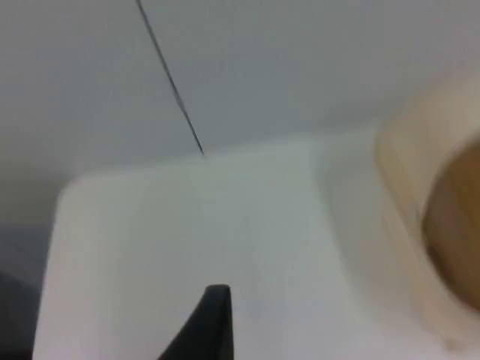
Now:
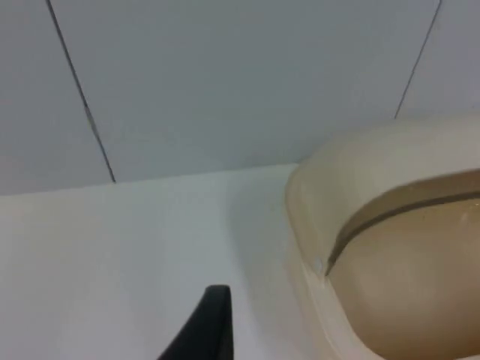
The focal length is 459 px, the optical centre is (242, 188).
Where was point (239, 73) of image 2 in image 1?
[315, 15]
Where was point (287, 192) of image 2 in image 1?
[376, 136]
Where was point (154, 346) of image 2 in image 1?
[249, 303]
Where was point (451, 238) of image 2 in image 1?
out of view
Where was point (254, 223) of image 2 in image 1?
[344, 178]
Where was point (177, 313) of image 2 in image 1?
[269, 270]
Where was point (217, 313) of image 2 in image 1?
on the gripper
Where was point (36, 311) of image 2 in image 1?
[137, 273]
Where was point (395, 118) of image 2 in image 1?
out of view
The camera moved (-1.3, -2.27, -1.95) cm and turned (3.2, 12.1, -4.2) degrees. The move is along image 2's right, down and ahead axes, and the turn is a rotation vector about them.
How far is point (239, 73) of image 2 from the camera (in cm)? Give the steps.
In image 1: (315, 15)
Lens distortion: small
Without the rotation = (315, 15) rotated by (-3.2, -12.1, 4.2) degrees = (228, 48)
Parallax in y = 48 - 73 = -25 px
Pixels from centre = 48 - 188 = -140 px
Depth = (focal length * move down - pixels from centre * move ahead) / parallax = (459 * (-2.27) - (-140) * (-1.95)) / (-25) = (-1041.93 - 273) / (-25) = -1314.93 / (-25) = 52.6 cm
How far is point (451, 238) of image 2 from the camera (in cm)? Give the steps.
In image 1: out of view, so can't triangulate
Depth by eye ~ 60.8 cm
